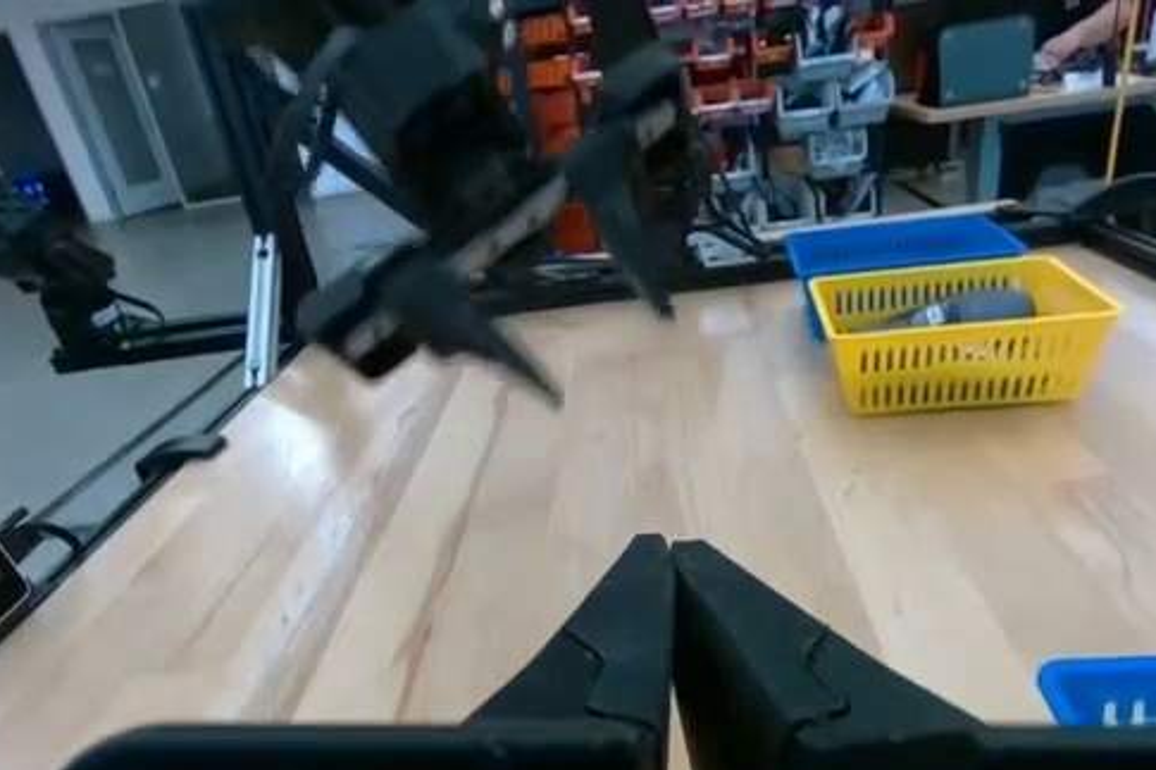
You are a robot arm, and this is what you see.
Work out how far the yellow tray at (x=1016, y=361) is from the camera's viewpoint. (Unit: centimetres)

Roughly 41 cm.

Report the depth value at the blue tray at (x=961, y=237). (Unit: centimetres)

The blue tray at (x=961, y=237) sits about 57 cm away.

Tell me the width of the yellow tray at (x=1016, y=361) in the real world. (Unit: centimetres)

14 cm wide.

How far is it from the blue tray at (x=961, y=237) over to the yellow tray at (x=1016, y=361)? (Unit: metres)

Estimated: 0.19 m.

